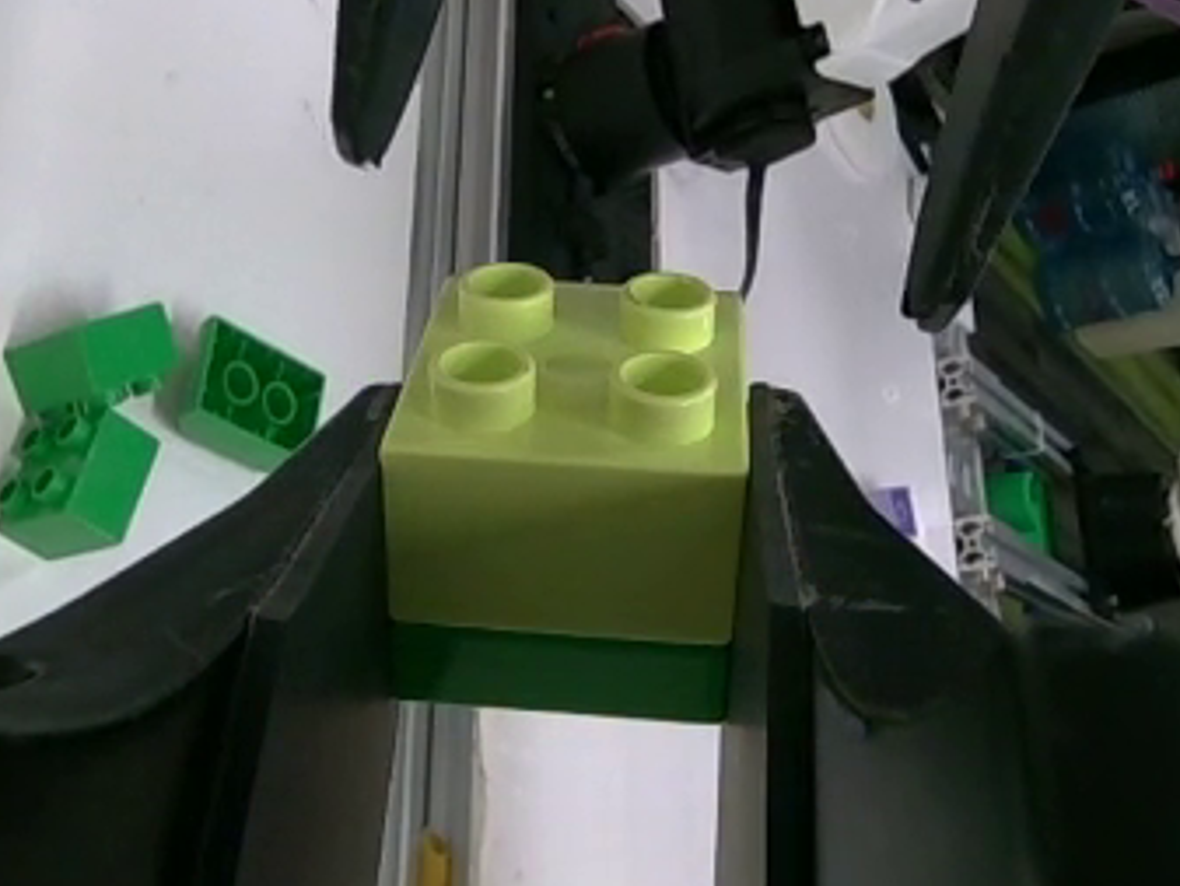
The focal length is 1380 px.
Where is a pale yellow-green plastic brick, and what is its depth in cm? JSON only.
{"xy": [565, 446], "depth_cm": 12.0}
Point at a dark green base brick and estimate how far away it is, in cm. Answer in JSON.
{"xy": [463, 667], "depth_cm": 12.7}
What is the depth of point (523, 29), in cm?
61.9
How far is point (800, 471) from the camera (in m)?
0.117
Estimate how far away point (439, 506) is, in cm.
12.1
